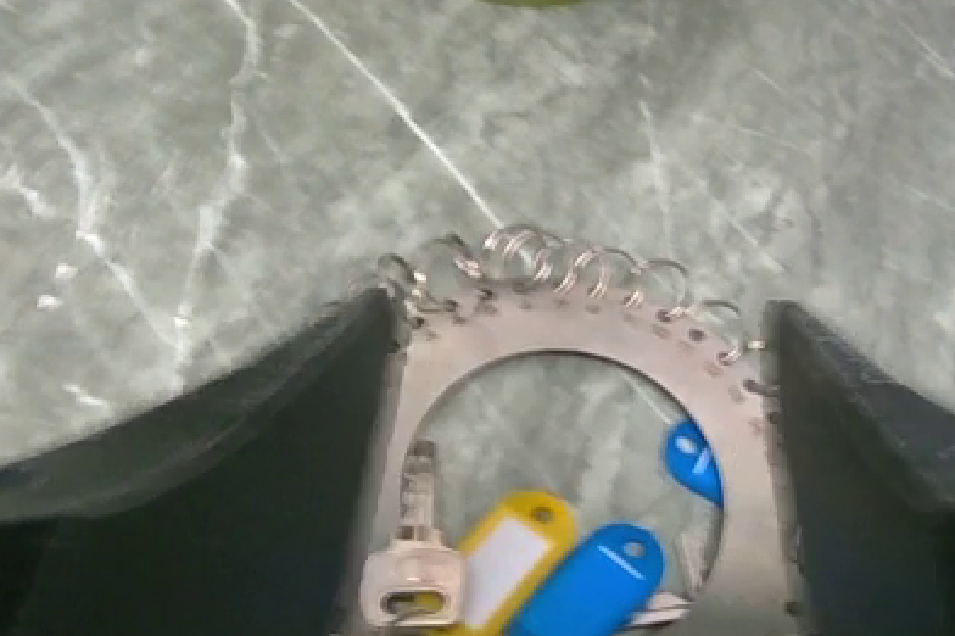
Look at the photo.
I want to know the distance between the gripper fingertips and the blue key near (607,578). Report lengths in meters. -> approximately 0.117 meters
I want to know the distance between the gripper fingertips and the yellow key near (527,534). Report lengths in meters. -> approximately 0.117 meters
